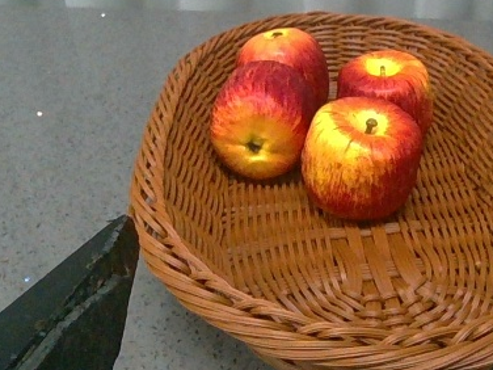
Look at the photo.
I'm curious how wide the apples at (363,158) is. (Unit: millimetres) 63mm
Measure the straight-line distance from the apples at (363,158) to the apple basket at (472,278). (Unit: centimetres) 8.4cm
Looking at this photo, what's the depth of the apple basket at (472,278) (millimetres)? 271mm
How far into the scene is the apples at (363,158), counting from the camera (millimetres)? 277mm
